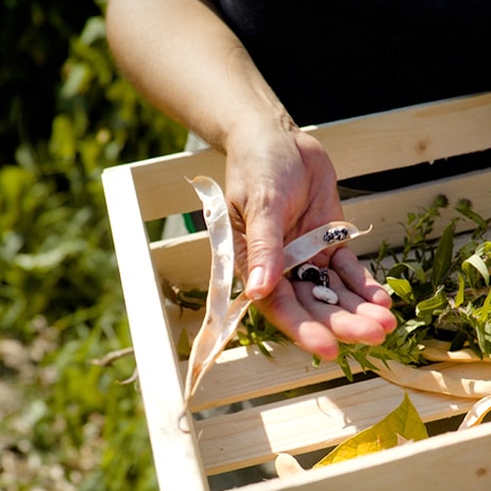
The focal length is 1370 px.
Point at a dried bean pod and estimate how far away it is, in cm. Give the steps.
Position in the image: (219, 287)
Endpoints: (187, 400), (219, 187)
Size in the image = √((219 − 187)² + (400 − 187)²) = 215 px
Physical size ≈ 15.0 cm
Depth = focal length × physical size ÷ size in the image = 1370 × 15.0 ÷ 215 = 95.6 cm
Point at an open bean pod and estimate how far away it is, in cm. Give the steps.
Position in the image: (319, 242)
Endpoints: (284, 258), (371, 225)
Size in the image = √((371 − 284)² + (258 − 225)²) = 93 px
Physical size ≈ 6.8 cm
Depth = focal length × physical size ÷ size in the image = 1370 × 6.8 ÷ 93 = 100.2 cm
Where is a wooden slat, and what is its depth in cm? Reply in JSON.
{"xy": [396, 474], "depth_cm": 84.9}
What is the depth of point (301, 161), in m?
1.036
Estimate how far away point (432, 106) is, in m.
1.153
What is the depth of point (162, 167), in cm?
113.2
